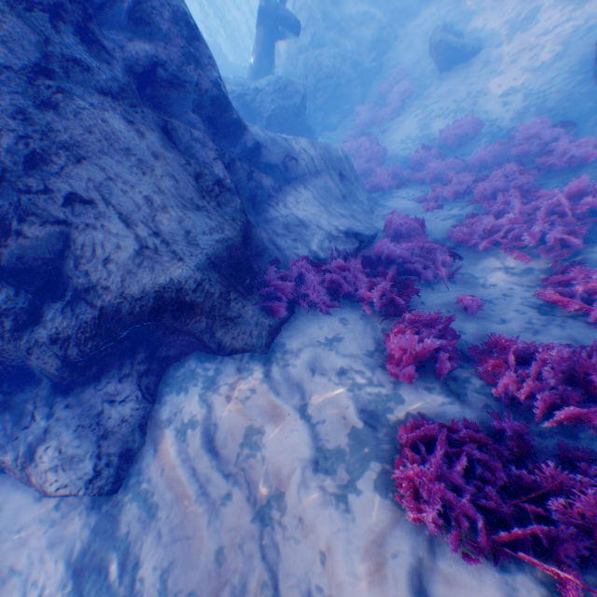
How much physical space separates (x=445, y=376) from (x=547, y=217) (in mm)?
4424

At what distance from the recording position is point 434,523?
2715 millimetres

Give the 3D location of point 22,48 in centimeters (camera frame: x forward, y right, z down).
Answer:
(338, -313, -284)

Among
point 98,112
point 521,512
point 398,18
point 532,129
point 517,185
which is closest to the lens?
point 521,512

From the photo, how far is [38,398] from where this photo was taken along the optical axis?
456cm

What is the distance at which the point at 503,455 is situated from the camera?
115 inches

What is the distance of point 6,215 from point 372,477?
530cm

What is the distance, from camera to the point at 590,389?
318 cm

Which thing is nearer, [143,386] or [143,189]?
[143,189]

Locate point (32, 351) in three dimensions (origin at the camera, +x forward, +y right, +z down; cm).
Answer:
(398, -355, 70)

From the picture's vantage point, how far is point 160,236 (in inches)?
160

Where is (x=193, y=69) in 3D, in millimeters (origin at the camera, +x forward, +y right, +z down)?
(5328, -1873, -4088)

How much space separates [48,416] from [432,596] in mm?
5236

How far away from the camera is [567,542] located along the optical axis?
2.32 meters

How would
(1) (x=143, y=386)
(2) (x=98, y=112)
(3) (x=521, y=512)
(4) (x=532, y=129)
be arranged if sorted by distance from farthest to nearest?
(4) (x=532, y=129), (1) (x=143, y=386), (2) (x=98, y=112), (3) (x=521, y=512)

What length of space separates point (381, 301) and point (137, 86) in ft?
17.1

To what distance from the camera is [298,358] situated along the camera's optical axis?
4.72 meters

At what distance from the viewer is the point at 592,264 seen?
16.6 feet

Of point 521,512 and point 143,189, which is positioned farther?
point 143,189

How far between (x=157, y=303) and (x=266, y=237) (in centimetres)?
278

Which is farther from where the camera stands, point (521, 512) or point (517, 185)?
point (517, 185)

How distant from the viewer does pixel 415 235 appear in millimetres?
6258

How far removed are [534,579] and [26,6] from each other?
24.6 ft
